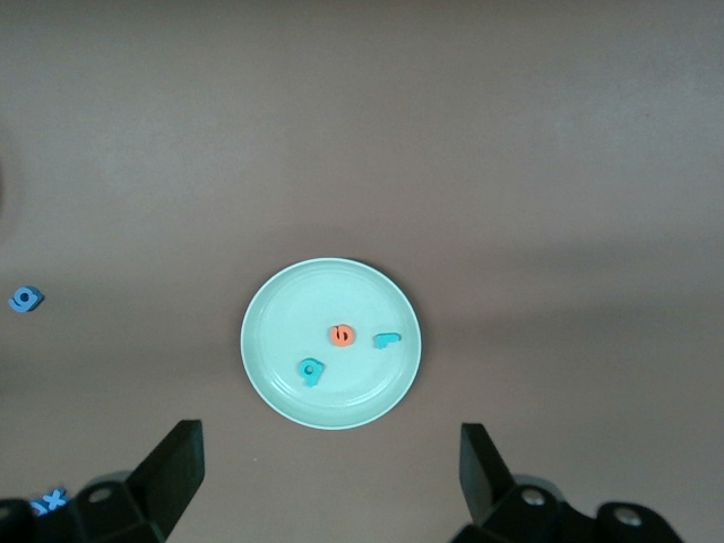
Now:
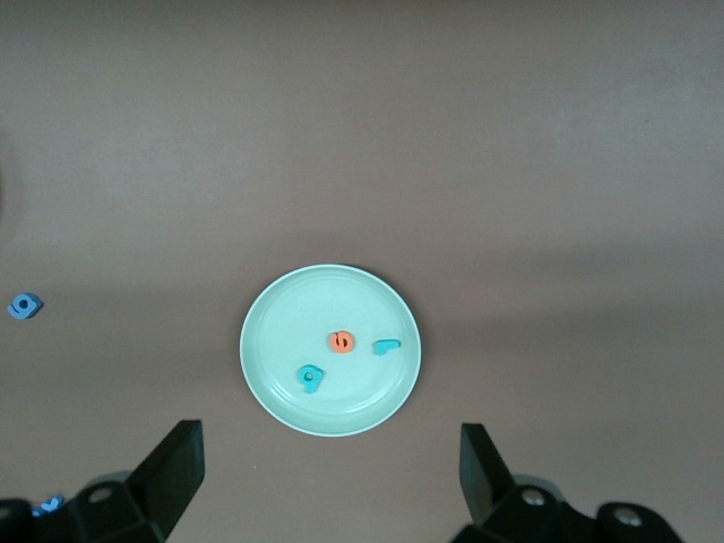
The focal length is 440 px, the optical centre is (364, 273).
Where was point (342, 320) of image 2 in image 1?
[342, 314]
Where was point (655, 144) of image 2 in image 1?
[656, 138]
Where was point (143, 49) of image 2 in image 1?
[143, 41]
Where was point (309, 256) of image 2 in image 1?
[310, 249]
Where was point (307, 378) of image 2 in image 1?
[307, 371]
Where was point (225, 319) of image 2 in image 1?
[226, 312]
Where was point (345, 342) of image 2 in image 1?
[346, 335]
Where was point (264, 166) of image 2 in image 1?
[264, 160]
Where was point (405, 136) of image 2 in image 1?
[406, 129]
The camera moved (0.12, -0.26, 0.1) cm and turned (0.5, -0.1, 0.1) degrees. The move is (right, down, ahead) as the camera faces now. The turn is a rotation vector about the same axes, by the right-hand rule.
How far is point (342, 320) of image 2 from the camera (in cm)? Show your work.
Same point in image 1: (342, 314)
Lens distortion: small
Corrected for the turn = (342, 314) rotated by (-0.5, 0.1, -0.1) degrees = (343, 318)
Parallax in y = 318 - 320 = -2 px, too small to triangulate
Depth: about 49.0 cm
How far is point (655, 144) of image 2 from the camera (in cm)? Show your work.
Same point in image 1: (656, 138)
Lens distortion: small
Corrected for the turn = (656, 138) rotated by (-0.5, 0.1, -0.1) degrees = (656, 142)
Parallax in y = 142 - 144 = -2 px, too small to triangulate
Depth: about 44.8 cm
